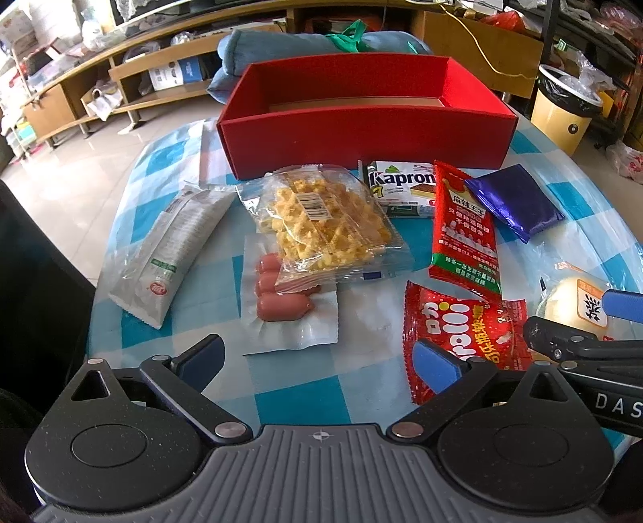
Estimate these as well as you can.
Which is more close to camera, the red strip pack at <465, 229> or the empty red box at <361, 141>? Reply in plain English.
Answer: Weighing the red strip pack at <465, 229> against the empty red box at <361, 141> for camera distance, the nearer is the red strip pack.
In terms of depth, which comes first from the camera: the purple pouch at <518, 201> or the red candy bag at <465, 337>? Reply in plain English.
Answer: Comparing how far the purple pouch at <518, 201> and the red candy bag at <465, 337> are from the camera, the nearer is the red candy bag.
Is the camera more than 3.2 inches away from the wrapped bun at <575, 301>? (yes/no)
Answer: yes
From this vantage point, how far off is the white pack at <169, 249> in inches? Reply in plain English.
Answer: From the viewpoint of this photo, the white pack at <169, 249> is 8.8 inches away.
The blue cushion at <281, 44> — depth in inches? Reply in plain English.
Answer: Along the camera's viewing axis, the blue cushion at <281, 44> is 13.5 inches out.
How much farther than the spot at pixel <515, 381> is the spot at pixel <539, 69> from the camera in inches? Reply in plain English.
Answer: Relative to the spot at pixel <515, 381>, the spot at pixel <539, 69> is further back by 21.1 inches.
depth from camera for the spot at pixel <402, 400>
Answer in inches. Reply in plain English.
Answer: Along the camera's viewing axis, the spot at pixel <402, 400> is 6.7 inches out.
